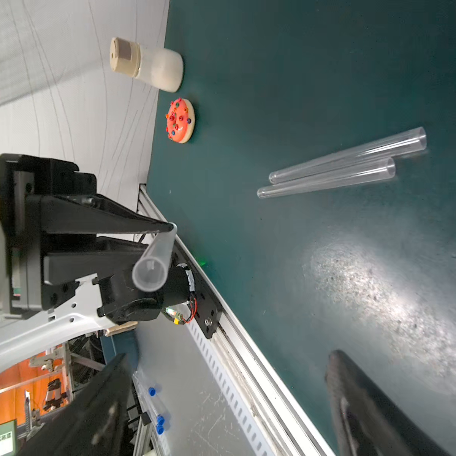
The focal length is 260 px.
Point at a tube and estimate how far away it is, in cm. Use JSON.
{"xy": [408, 141], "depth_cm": 19.2}
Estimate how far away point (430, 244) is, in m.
0.19
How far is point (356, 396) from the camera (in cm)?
7.5
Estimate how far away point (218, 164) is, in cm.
39.3
